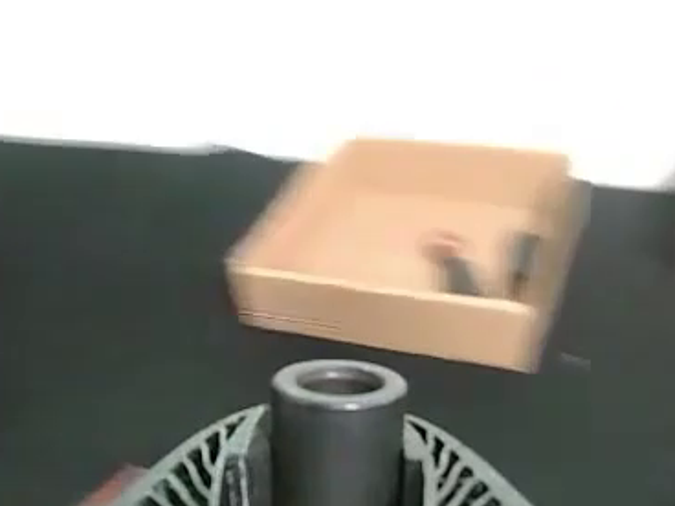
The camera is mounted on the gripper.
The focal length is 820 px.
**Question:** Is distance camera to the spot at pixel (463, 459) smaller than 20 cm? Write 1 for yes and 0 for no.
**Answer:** 1

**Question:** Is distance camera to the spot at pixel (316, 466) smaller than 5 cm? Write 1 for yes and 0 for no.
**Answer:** 0

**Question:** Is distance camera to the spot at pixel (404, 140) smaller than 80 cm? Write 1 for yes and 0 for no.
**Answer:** 1

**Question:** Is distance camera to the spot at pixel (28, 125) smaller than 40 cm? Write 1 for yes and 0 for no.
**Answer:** 0

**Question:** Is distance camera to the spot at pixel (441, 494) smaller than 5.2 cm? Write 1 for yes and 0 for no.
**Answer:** 0

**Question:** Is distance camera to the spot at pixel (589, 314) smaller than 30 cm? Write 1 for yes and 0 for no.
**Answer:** 0

